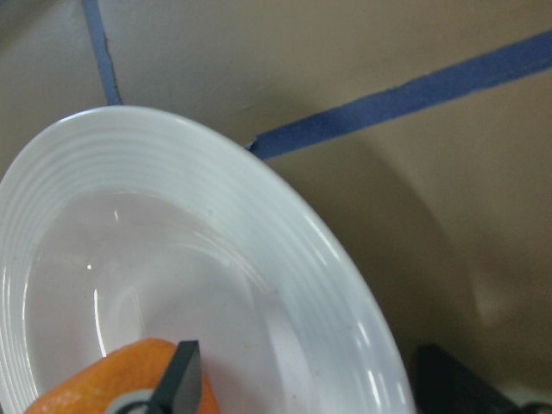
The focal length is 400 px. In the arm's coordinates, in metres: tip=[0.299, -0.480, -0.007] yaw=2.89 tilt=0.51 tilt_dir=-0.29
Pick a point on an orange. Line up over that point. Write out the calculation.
Orange: pixel (133, 368)
Spot straight below the gripper: (307, 351)
Offset right in the picture: about -0.044 m
Offset up in the picture: about 0.004 m
Picture right, in the arm's axes = (cos(yaw), sin(yaw)) = (cos(2.89), sin(2.89)) = (-0.969, 0.249)
Picture up, in the arm's axes = (-sin(yaw), cos(yaw)) = (-0.249, -0.969)
Move = offset right * picture right + offset up * picture up = -0.044 * (-0.969, 0.249) + 0.004 * (-0.249, -0.969) = (0.042, -0.015) m
Target = tip + move = (0.299, -0.480) + (0.042, -0.015) = (0.341, -0.495) m
Distance to move = sqrt(0.042^2 + (-0.015)^2) = 0.045 m
Lined up before moving (within 0.02 m)? 0.045 >= 0.02, so no
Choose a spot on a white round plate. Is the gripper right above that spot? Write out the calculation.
White round plate: pixel (147, 228)
Spot straight below the gripper: (307, 351)
Offset right in the picture: about -0.062 m
Offset up in the picture: about 0.049 m
Picture right, in the arm's axes = (cos(yaw), sin(yaw)) = (cos(2.89), sin(2.89)) = (-0.969, 0.249)
Picture up, in the arm's axes = (-sin(yaw), cos(yaw)) = (-0.249, -0.969)
Move = offset right * picture right + offset up * picture up = -0.062 * (-0.969, 0.249) + 0.049 * (-0.249, -0.969) = (0.048, -0.063) m
Target = tip + move = (0.299, -0.480) + (0.048, -0.063) = (0.347, -0.543) m
Distance to move = sqrt(0.048^2 + (-0.063)^2) = 0.079 m
Lined up (within 0.02 m)? 0.079 >= 0.02, so no
